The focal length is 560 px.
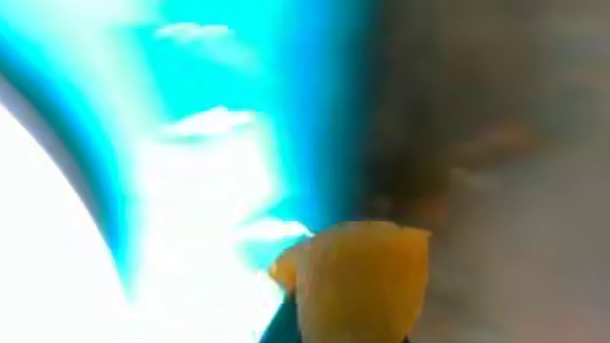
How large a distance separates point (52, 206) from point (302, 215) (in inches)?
2.63

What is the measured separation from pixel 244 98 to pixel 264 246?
4.6 centimetres

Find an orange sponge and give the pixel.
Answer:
(355, 282)

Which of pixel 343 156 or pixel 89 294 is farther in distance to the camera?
pixel 89 294

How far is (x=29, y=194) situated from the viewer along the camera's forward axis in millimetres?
151

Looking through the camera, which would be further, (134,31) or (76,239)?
(76,239)

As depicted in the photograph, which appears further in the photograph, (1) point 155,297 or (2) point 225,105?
(1) point 155,297

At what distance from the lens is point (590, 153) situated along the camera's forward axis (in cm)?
14.5

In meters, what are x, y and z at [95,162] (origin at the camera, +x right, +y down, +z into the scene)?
(-0.054, -0.003, 0.146)

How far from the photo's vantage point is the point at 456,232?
0.158 metres

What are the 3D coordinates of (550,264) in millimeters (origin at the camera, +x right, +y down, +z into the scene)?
(74, 28, 166)

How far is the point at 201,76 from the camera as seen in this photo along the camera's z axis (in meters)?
0.133

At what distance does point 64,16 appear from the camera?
4.94 inches

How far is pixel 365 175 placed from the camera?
0.148 m

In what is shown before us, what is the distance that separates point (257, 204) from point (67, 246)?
55 mm

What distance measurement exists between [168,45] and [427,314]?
11.2cm

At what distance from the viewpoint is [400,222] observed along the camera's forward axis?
15.5 centimetres

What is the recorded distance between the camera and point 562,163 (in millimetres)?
147
